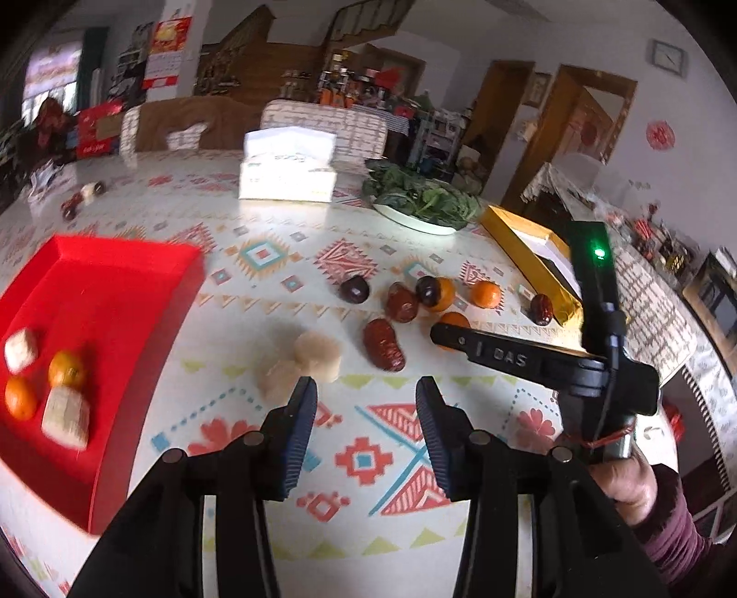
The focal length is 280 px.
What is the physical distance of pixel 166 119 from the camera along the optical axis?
549 mm

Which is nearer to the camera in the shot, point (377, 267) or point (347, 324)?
point (347, 324)

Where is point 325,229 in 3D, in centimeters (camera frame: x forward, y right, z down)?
(35.0, -5.3, -10.3)

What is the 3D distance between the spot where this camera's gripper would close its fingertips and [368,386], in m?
0.08

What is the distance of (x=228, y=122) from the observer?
0.64 m

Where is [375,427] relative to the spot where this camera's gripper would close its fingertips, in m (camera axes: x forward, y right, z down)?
(0.049, 0.006, 0.044)

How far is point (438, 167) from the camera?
3.44 meters

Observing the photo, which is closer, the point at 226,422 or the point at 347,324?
the point at 226,422

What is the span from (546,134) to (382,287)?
2920 millimetres

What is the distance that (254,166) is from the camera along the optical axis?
328 mm

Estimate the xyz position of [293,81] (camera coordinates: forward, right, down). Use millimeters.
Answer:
(2534, -899, -2801)

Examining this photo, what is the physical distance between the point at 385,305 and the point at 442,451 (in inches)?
8.11

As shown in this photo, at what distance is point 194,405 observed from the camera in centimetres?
15.2

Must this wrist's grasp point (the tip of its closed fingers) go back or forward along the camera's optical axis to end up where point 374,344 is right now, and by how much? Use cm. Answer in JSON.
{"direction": "forward", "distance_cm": 7.9}

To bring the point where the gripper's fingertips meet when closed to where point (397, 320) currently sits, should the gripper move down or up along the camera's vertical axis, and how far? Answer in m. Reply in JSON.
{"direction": "up", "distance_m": 0.025}

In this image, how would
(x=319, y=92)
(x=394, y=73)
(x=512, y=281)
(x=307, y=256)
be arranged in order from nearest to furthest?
(x=307, y=256) → (x=512, y=281) → (x=319, y=92) → (x=394, y=73)

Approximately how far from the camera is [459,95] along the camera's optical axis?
320.4 centimetres

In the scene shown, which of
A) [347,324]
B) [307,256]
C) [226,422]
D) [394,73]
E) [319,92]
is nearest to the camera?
[226,422]

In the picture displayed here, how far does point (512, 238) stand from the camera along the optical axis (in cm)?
44.7

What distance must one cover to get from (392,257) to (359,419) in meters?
0.21

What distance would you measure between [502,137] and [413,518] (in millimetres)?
3544

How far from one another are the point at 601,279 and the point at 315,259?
0.854 feet

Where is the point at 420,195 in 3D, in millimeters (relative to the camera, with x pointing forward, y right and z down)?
(413, 84, -179)

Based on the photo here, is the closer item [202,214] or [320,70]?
[202,214]

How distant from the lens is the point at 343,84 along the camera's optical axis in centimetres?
209.4

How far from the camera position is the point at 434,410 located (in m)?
0.09

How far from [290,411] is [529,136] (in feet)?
10.06
